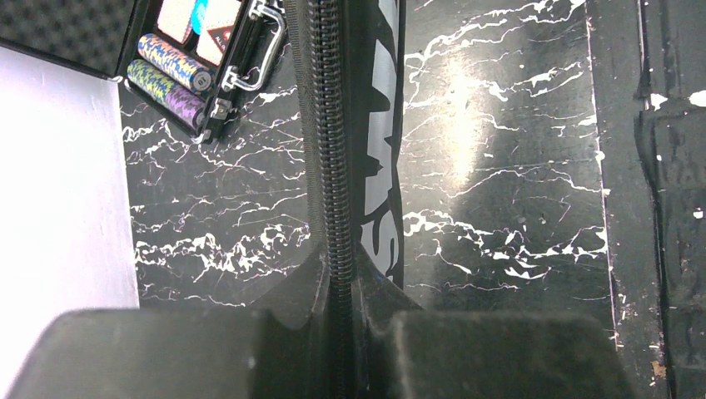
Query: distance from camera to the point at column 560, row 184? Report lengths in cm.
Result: 32 cm
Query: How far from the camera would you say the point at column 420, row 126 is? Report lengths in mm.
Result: 384 mm
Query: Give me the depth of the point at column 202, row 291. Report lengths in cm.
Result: 56 cm
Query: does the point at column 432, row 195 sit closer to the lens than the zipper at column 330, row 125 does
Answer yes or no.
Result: no
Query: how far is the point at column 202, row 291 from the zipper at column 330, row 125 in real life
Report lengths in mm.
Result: 538 mm
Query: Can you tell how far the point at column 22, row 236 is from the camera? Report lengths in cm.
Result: 52 cm
